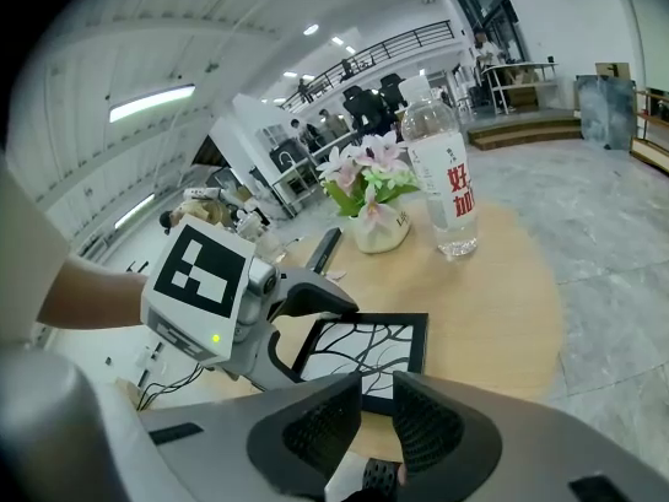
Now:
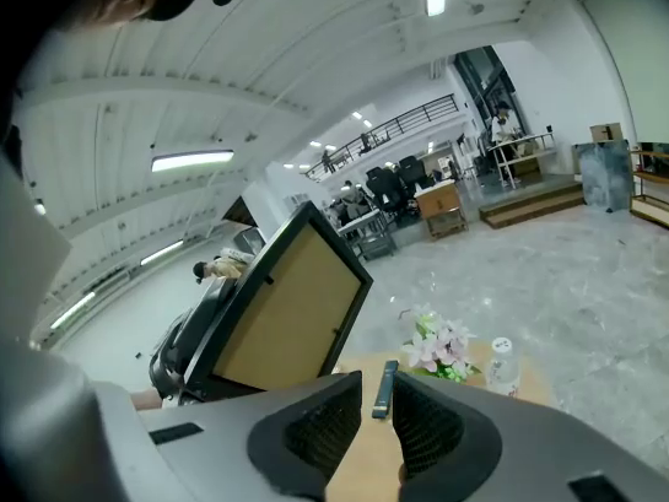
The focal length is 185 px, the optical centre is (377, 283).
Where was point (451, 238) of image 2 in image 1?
hidden
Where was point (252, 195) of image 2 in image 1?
[220, 133]
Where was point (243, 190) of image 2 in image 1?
[210, 128]
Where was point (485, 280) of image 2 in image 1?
hidden
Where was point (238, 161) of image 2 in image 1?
[202, 96]
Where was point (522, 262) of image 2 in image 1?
[508, 177]
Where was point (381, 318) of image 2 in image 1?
hidden
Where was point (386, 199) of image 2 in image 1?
[365, 120]
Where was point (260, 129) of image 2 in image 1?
[222, 57]
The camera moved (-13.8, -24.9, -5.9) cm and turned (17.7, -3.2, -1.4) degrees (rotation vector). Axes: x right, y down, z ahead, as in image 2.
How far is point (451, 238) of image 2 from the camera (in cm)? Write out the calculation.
In image 1: hidden, so can't triangulate
Depth: about 260.4 cm
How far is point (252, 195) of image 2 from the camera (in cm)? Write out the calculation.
In image 1: (220, 133)
Lens distortion: too large to triangulate
Depth: about 362.7 cm
